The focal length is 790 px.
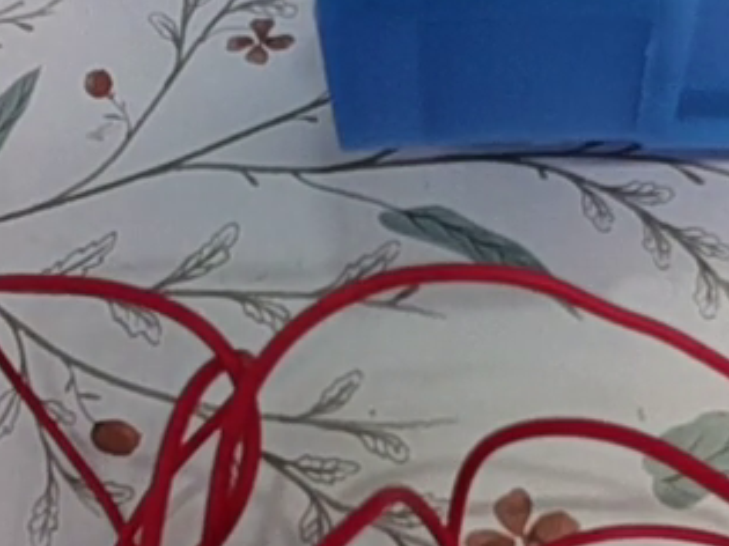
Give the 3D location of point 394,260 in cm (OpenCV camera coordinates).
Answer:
(0.5, -0.2, 12.5)

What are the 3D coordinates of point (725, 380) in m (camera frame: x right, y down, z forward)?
(0.056, 0.016, 0.112)

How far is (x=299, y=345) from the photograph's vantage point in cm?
12.0

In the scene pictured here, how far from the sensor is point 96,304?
0.126 metres

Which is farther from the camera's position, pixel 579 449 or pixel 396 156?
pixel 396 156

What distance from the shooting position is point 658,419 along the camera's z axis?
0.110 metres

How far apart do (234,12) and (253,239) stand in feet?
0.177

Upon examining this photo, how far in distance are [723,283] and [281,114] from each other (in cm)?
8.2

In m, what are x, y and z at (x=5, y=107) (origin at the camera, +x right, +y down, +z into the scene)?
(-0.073, -0.034, 0.147)

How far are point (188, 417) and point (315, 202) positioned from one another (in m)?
0.041

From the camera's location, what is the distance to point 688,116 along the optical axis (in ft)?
0.322

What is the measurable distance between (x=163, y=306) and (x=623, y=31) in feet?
0.266

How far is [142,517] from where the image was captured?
0.106 m

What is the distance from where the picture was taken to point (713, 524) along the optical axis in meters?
0.102

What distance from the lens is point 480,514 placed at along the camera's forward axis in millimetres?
106

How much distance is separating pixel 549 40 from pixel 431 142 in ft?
0.078

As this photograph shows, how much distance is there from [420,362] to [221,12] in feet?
0.277

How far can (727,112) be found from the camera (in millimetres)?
98

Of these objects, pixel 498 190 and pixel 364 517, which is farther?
pixel 498 190

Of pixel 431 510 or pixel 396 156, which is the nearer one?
pixel 431 510

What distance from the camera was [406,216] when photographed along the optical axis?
0.129 meters
